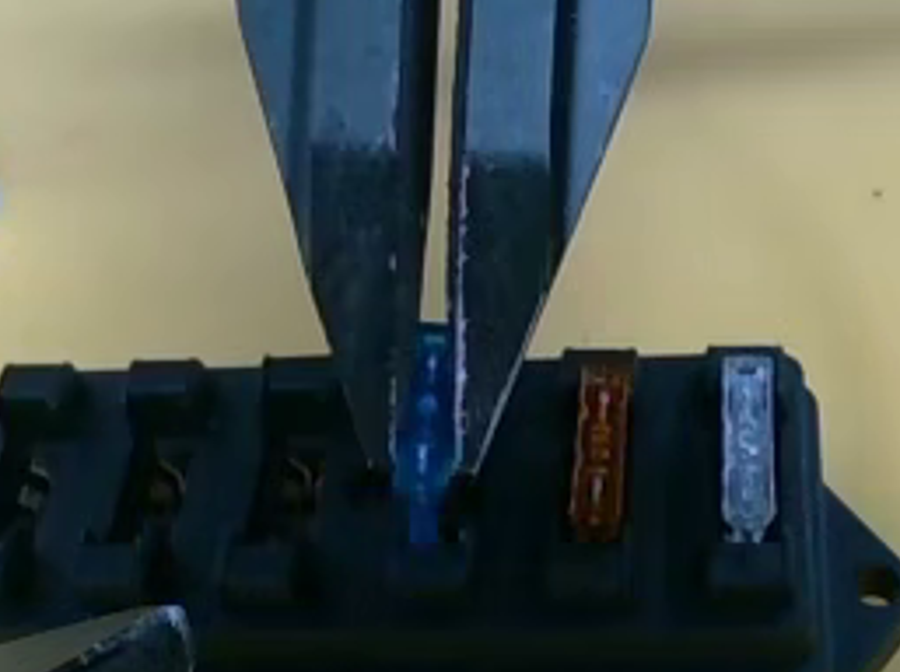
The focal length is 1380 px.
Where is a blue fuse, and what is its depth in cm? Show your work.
Location: (425, 428)
Edge pixels: (416, 547), (437, 328)
Size in the image = √((437 - 416)² + (547 - 328)²) = 220 px
Real size ≈ 2.1 cm
Distance = focal length · real size / size in the image = 1380 · 2.1 / 220 = 13.2 cm
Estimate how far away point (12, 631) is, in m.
0.14
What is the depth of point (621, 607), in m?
0.13
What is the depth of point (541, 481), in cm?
13.6
